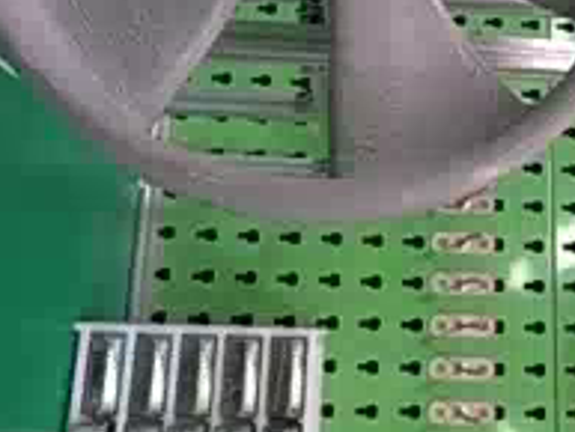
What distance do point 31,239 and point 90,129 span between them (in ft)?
1.158

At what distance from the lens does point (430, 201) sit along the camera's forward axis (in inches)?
9.42

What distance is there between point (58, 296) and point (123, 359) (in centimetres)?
8.2

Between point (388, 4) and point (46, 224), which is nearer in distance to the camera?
point (388, 4)

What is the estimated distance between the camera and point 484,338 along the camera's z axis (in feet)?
2.469

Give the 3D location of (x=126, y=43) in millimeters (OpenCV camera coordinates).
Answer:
(-63, -70, 276)

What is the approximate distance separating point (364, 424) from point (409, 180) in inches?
22.68

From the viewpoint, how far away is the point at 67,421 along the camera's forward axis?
0.640 meters

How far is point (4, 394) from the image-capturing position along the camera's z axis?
54.4 cm

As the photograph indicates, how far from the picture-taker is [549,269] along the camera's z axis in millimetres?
757

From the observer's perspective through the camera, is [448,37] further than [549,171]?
No

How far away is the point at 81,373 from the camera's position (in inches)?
25.40

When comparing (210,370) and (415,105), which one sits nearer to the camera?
(415,105)

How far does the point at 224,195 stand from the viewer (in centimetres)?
24.3

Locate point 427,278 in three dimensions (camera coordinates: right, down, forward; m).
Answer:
(0.171, 0.076, 0.773)

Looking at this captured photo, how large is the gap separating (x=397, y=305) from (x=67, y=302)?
35.6cm

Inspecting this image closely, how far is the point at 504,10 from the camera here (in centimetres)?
38.3

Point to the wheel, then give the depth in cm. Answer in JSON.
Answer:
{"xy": [379, 70], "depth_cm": 26.4}
